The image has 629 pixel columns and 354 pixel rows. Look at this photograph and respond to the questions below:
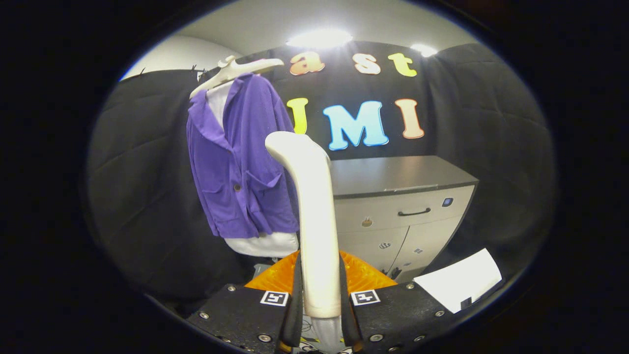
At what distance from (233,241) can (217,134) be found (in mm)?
464

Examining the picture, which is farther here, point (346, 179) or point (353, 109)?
point (353, 109)

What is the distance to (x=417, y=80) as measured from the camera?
705mm

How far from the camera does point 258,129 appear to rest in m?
0.398

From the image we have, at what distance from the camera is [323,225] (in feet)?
0.390

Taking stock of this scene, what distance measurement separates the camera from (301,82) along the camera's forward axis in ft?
2.609

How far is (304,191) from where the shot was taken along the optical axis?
0.436 ft

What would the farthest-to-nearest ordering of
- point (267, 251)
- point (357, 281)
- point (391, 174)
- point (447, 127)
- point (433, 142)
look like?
point (433, 142) → point (447, 127) → point (267, 251) → point (391, 174) → point (357, 281)

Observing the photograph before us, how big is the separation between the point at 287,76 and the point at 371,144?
0.719 m

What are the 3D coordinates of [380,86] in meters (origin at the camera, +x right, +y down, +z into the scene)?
(0.370, -0.682, 0.763)

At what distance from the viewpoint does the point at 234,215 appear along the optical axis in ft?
1.576

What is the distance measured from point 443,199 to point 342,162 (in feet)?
1.383

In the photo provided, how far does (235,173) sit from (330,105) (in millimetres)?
713

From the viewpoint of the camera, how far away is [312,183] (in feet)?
0.442

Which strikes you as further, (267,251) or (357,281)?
(267,251)

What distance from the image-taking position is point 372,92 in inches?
30.83

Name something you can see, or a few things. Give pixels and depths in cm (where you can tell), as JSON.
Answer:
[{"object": "white garment", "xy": [263, 243], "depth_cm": 52.1}, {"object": "garment steamer", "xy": [314, 216], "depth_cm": 12.2}, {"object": "cabinet", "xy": [403, 207], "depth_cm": 42.0}, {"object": "pale hanger", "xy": [236, 71]}]

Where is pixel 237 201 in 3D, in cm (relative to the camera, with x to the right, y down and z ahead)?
(-24.4, 6.1, 43.4)
